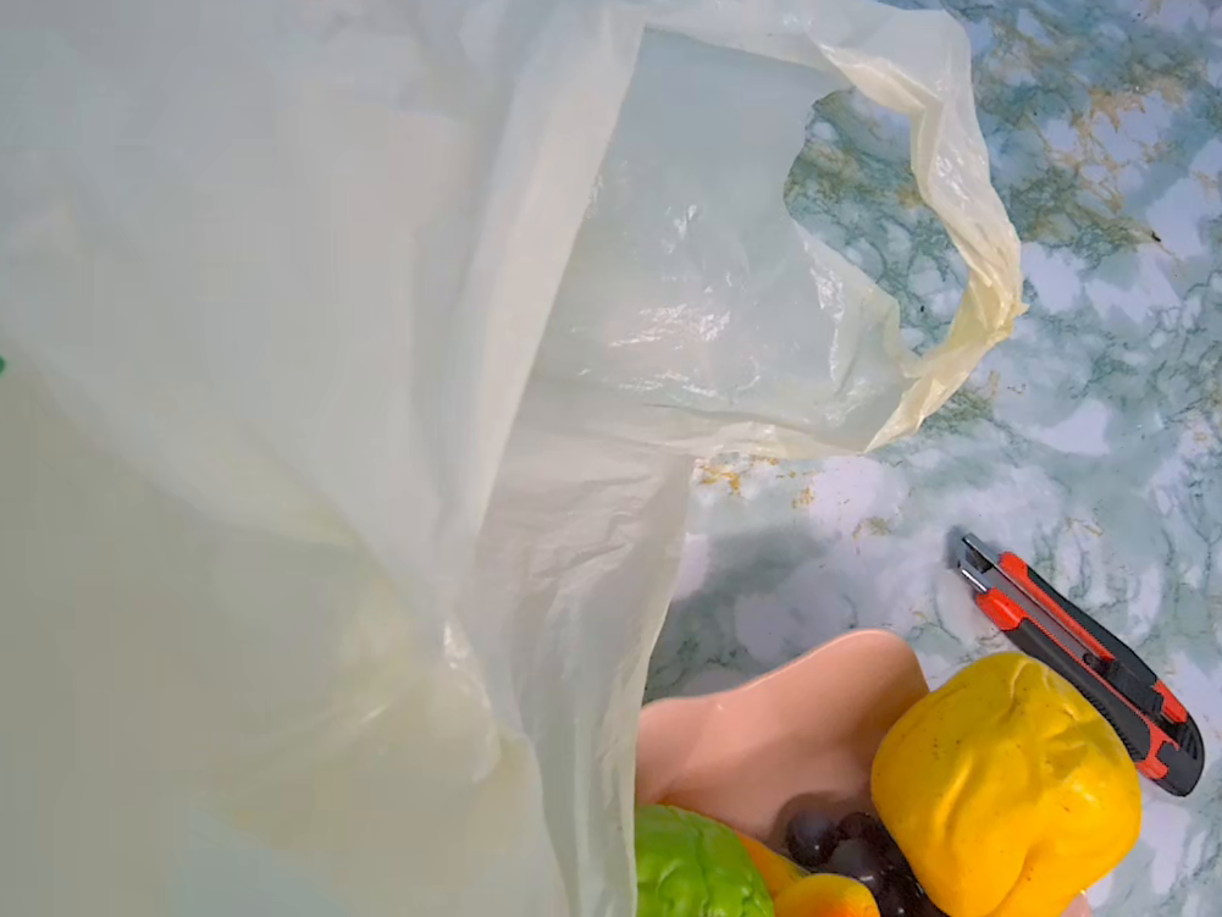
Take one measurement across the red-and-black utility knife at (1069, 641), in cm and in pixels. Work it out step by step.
True size ≈ 16.3 cm
Edge pixels: (962, 533), (1199, 774)
Size in the image = sqrt((1199 - 962)^2 + (774 - 533)^2) = 338 px
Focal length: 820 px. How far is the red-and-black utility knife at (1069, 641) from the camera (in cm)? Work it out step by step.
Distance from the camera = focal length * true size / size in the image = 820 * 16.3 / 338 = 39.5 cm
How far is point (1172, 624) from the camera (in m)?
0.446
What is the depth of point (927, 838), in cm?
24.9
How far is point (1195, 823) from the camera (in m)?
0.418
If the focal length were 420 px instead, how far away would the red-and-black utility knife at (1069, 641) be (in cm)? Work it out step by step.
Distance from the camera = focal length * true size / size in the image = 420 * 16.3 / 338 = 20.3 cm
